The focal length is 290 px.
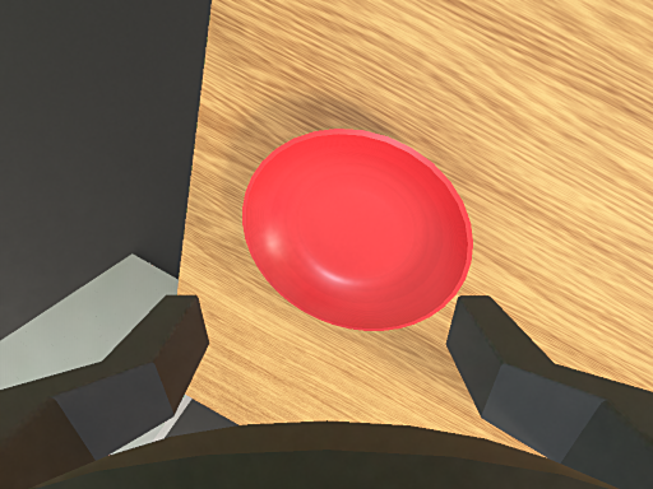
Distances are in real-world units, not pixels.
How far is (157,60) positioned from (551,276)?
114.3cm

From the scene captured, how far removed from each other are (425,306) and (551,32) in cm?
17.4

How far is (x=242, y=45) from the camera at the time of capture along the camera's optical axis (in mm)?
185

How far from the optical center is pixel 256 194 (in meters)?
0.21

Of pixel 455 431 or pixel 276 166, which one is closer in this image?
pixel 276 166

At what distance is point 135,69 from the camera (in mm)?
934

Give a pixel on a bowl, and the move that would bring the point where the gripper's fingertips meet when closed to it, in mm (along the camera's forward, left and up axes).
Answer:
(357, 229), offset (145, -25, 34)

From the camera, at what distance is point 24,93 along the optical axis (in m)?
1.13

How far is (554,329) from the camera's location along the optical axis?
22.7 cm

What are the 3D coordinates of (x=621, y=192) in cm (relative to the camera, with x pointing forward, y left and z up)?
(16.6, -17.1, 3.0)

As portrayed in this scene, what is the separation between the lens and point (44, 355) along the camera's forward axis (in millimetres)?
1051

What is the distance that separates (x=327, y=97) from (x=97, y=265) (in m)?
1.99

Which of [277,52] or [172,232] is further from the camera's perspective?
[172,232]

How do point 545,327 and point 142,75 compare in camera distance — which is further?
point 142,75

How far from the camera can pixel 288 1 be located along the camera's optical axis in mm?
166

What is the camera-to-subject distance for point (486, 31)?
0.15 m

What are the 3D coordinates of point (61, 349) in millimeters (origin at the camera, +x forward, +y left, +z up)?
(1086, 1000, -397)

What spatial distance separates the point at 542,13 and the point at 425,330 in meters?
0.23
